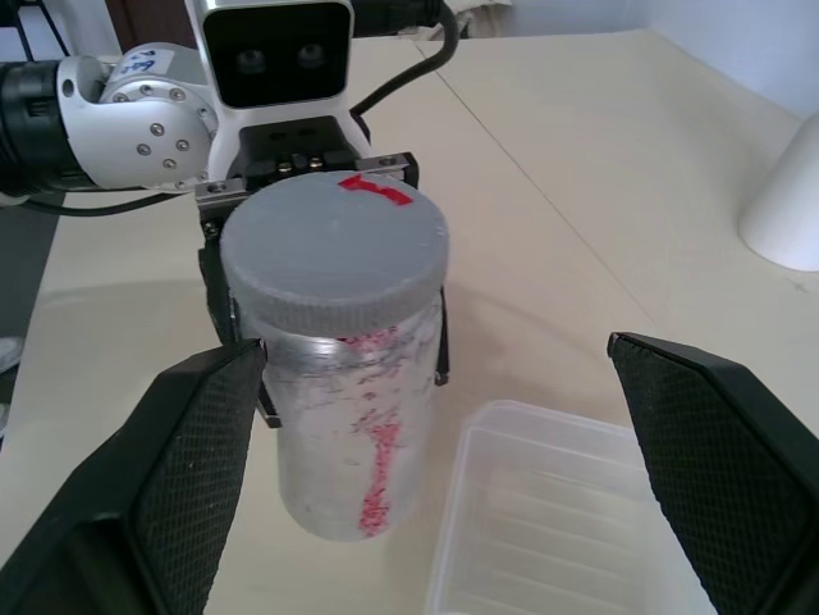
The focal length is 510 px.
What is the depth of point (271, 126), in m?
0.169
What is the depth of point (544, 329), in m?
0.331
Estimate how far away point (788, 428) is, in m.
0.064
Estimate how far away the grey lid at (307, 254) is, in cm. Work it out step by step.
Physical size ≈ 4.5 cm
Opposite edges: (222, 254), (447, 254)
Size in pixels = 447 - 222 = 225 px
Distance from the camera = focal length * physical size / size in pixels = 510 * 4.5 / 225 = 10.2 cm
